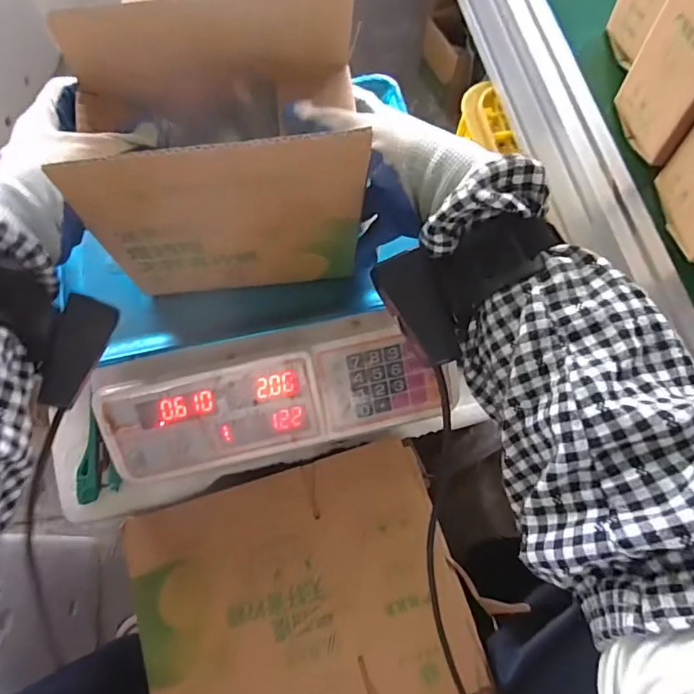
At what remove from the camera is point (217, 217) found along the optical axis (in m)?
0.328

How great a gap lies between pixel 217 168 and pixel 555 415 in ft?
0.724

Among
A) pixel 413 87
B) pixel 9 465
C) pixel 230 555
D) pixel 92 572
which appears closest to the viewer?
pixel 9 465

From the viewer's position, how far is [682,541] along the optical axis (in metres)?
0.199

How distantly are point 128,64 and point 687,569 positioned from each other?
0.404 m

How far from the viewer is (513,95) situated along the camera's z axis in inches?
24.77

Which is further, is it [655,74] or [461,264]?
[655,74]

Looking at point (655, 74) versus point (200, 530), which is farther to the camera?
point (655, 74)

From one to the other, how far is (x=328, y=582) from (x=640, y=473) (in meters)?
0.290

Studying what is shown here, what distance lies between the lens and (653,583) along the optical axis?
0.210 meters

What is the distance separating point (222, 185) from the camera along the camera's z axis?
11.78 inches

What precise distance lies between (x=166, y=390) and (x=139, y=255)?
126 millimetres

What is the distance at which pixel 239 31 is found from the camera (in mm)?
320

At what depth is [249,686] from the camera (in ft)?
1.273

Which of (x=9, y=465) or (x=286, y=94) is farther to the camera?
(x=286, y=94)

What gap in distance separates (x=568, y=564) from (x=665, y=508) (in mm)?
46

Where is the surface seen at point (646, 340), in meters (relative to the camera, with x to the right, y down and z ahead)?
(0.142, -0.002, 0.249)

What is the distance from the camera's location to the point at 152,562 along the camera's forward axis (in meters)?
0.421

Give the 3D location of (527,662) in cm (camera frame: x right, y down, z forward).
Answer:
(13.8, 24.3, 37.1)

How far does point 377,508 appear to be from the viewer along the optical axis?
44.6 cm

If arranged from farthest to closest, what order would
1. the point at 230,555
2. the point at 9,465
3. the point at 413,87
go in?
the point at 413,87, the point at 230,555, the point at 9,465

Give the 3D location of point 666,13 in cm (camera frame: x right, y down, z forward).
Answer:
(28.0, -29.2, 48.7)
